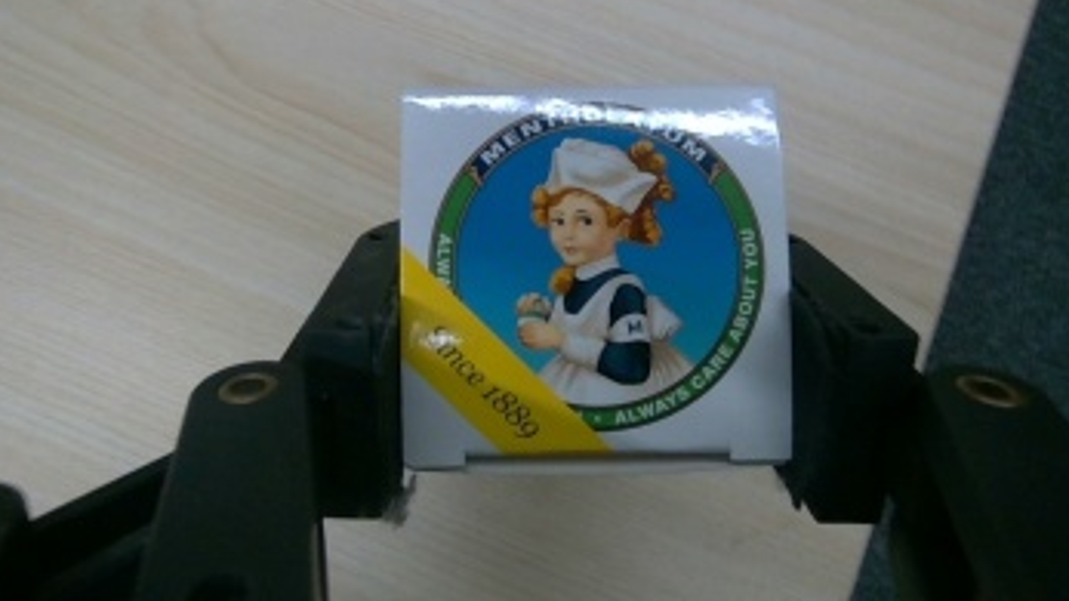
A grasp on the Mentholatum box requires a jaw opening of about 4.7 cm.
